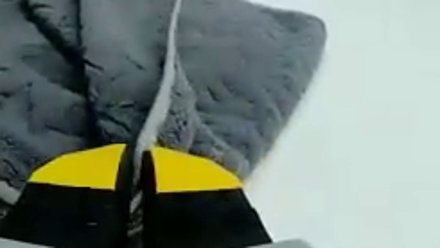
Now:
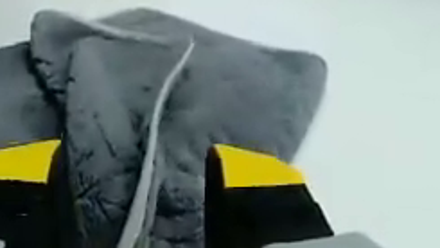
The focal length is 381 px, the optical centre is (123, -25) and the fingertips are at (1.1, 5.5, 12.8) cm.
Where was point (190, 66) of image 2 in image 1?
[189, 19]
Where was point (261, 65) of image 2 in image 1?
[260, 23]
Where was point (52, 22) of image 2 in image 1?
out of view
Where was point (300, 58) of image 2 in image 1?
[299, 18]
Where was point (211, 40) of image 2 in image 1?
out of view
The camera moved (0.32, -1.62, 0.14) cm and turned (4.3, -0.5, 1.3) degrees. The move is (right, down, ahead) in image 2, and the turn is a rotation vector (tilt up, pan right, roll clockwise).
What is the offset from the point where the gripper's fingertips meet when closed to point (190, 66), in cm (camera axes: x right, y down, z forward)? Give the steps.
Same point in image 1: (189, 19)
Lens distortion: too large to triangulate
Depth by eye: about 29.8 cm
Right of the camera: about 5.3 cm
Down from the camera: about 7.4 cm
From the fingertips = (right, down, depth) - fingertips = (5.3, 7.4, 29.8) - (1.1, 5.5, 12.8) = (4.2, 1.9, 17.0) cm
Between the fingers? no
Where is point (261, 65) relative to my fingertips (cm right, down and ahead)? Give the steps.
Same point in image 1: (260, 23)
Lens distortion: too large to triangulate
Depth by eye: about 32.5 cm
Right of the camera: about 12.5 cm
Down from the camera: about 8.3 cm
From the fingertips = (right, down, depth) - fingertips = (12.5, 8.3, 32.5) - (1.1, 5.5, 12.8) = (11.4, 2.8, 19.7) cm
Between the fingers? no
